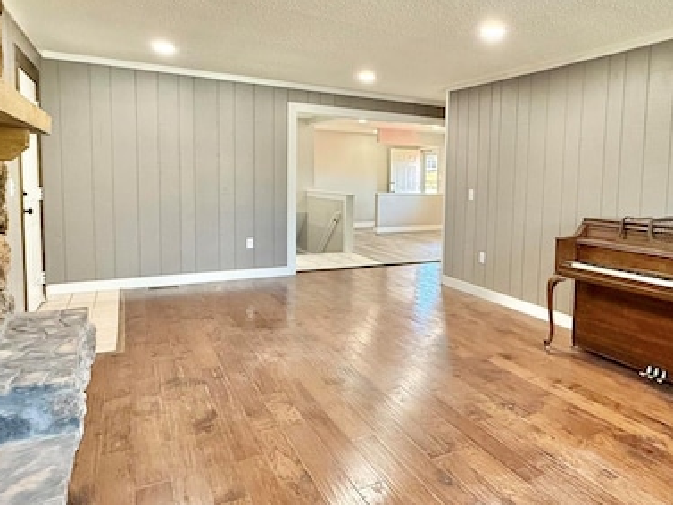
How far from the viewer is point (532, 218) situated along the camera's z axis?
418 cm

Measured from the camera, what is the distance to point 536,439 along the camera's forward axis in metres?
2.21

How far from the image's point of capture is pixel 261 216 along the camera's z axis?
583 cm

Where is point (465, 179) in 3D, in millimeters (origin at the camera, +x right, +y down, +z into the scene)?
(1397, -788, 5098)

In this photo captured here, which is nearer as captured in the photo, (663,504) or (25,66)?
(663,504)

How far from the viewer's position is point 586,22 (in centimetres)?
281

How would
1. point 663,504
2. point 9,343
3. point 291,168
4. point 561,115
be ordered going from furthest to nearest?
point 291,168 → point 561,115 → point 9,343 → point 663,504

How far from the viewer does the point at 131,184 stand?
5.27m

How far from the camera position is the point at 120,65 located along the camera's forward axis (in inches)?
199

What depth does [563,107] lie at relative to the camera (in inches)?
149

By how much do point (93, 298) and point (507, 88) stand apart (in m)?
4.27

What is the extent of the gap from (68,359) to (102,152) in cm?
334

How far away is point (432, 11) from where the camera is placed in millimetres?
2851

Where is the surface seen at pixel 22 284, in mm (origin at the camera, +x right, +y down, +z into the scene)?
(-2026, 192, 3798)

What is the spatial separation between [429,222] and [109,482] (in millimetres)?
9725

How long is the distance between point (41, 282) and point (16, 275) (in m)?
1.45

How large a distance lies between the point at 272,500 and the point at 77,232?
4014 millimetres

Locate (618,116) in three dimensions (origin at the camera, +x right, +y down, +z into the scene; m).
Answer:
(2.09, -1.01, 3.30)

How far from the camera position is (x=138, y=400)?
9.38ft

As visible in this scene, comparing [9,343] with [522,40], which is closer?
[9,343]

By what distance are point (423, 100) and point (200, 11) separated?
365cm

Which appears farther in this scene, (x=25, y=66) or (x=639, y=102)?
(x=25, y=66)

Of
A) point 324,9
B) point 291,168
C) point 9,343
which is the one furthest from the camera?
point 291,168
